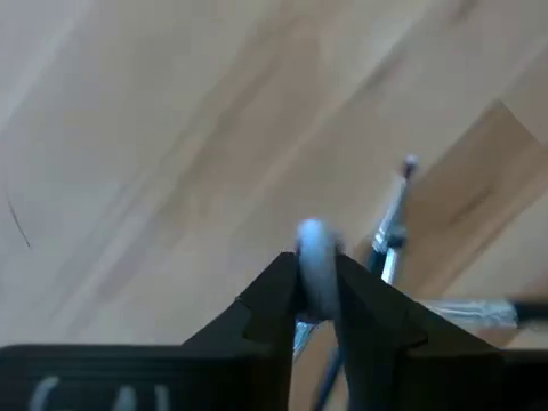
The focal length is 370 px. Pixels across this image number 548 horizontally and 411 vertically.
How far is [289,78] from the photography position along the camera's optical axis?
0.136m

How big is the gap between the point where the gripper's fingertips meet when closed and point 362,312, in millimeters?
35

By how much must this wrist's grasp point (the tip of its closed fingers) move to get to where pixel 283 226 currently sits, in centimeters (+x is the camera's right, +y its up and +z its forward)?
(-0.9, 1.2, 4.0)

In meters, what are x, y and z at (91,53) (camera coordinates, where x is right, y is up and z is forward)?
(-0.064, 0.054, 0.131)

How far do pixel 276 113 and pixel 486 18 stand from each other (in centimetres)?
8.4

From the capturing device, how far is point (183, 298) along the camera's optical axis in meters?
0.155

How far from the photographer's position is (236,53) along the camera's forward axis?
0.436ft

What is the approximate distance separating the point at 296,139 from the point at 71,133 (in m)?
0.083

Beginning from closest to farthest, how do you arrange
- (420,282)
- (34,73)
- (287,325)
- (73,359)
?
(73,359)
(287,325)
(34,73)
(420,282)

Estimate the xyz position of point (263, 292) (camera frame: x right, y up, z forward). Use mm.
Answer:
(-2, -18, 78)

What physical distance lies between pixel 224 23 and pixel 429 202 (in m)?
0.104

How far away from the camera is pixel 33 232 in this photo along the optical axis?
0.146 m

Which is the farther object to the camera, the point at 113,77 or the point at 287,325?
the point at 113,77

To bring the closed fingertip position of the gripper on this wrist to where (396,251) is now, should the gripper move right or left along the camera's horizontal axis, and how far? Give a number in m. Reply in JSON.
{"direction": "right", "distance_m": 0.038}

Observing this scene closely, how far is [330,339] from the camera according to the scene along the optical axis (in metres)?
0.162

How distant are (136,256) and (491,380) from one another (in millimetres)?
137

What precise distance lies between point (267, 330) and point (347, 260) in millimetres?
44

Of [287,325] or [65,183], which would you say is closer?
[287,325]

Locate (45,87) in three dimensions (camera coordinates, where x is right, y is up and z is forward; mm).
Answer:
(-82, 42, 134)

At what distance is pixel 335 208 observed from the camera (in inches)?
5.82

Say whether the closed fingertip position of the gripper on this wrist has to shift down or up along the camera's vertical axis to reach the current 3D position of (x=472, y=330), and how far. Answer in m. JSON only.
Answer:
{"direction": "down", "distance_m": 0.037}

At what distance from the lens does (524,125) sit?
142mm

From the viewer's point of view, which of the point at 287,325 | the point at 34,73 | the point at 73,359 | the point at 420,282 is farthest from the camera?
the point at 420,282

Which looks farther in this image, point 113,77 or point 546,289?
point 546,289

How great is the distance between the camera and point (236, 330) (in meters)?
0.061

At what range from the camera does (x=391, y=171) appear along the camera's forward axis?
0.145m

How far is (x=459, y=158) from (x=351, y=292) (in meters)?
0.093
